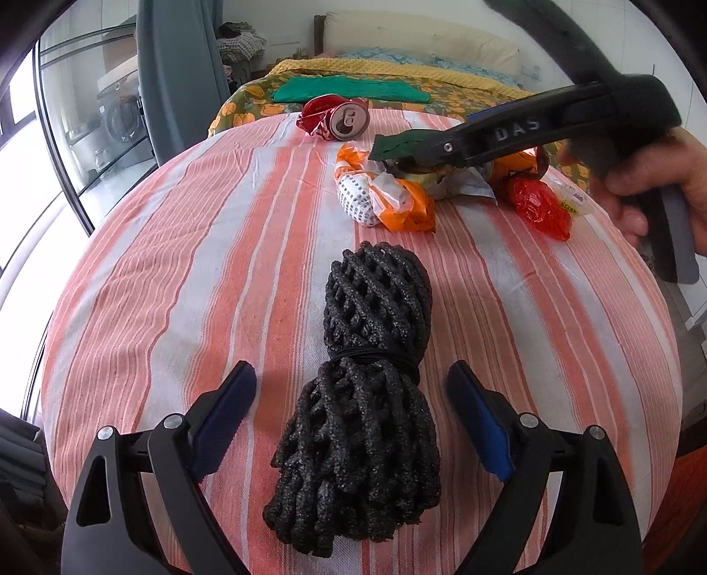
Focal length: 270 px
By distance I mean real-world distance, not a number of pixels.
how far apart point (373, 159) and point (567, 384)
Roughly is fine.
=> 19 cm
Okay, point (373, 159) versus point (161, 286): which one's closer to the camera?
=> point (161, 286)
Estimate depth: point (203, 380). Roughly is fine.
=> 11 cm
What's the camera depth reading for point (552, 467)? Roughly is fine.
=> 5 cm
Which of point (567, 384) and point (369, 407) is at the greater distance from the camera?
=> point (567, 384)
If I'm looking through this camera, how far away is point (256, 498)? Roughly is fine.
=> 8 cm
